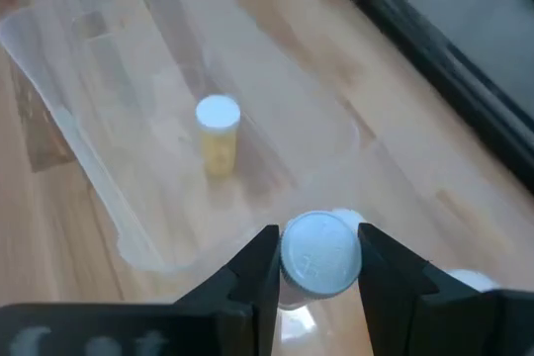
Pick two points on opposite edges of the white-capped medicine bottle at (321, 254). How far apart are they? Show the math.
Actual size: about 2.7 cm
Edges: (320, 299), (322, 211)
Size in pixels = sqrt((322 - 320)^2 + (299 - 211)^2) = 88 px
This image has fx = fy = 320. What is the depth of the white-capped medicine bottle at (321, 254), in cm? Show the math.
Depth = focal length * actual size / size in pixels = 320 * 2.7 / 88 = 9.8 cm
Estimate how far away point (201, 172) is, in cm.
25.0
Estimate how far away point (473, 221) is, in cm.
25.9
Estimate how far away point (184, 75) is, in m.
0.298
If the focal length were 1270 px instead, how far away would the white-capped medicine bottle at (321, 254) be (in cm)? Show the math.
Depth = focal length * actual size / size in pixels = 1270 * 2.7 / 88 = 39.0 cm
